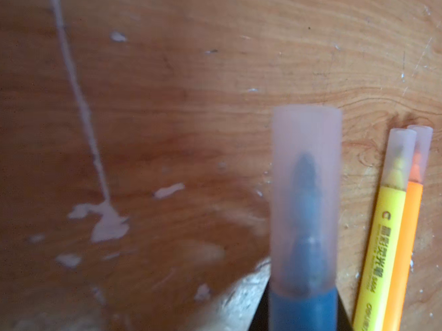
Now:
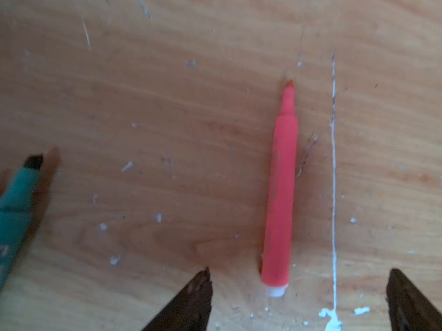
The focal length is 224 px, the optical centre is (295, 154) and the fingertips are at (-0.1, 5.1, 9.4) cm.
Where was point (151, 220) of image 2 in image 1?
out of view
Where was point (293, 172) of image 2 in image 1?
out of view
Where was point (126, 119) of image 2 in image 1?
out of view
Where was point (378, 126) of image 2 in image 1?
out of view
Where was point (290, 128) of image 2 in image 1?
out of view
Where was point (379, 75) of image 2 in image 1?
out of view
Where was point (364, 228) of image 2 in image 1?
[154, 53]
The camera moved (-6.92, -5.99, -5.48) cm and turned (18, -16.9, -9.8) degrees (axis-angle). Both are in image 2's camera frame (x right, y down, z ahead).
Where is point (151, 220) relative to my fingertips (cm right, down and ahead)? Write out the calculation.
Same point in image 1: out of view, so can't triangulate
Estimated depth: about 12.7 cm
Right of the camera: about -8.1 cm
Down from the camera: about 3.5 cm
Offset = (right, down, depth) - fingertips = (-8.1, 3.5, 12.7) - (-0.1, 5.1, 9.4) = (-8.0, -1.6, 3.3) cm
Between the fingers? no
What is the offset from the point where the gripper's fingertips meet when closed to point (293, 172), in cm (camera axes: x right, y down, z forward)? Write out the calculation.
Same point in image 1: out of view, so can't triangulate
Estimated depth: about 14.3 cm
Right of the camera = (x - centre x) * depth / focal length = (293 - 295) * 14.3 / 224 = -0.1 cm
Down from the camera = (y - centre y) * depth / focal length = (172 - 154) * 14.3 / 224 = 1.1 cm
Offset = (right, down, depth) - fingertips = (-0.1, 1.1, 14.3) - (-0.1, 5.1, 9.4) = (0.0, -4.0, 4.9) cm
Between the fingers? no
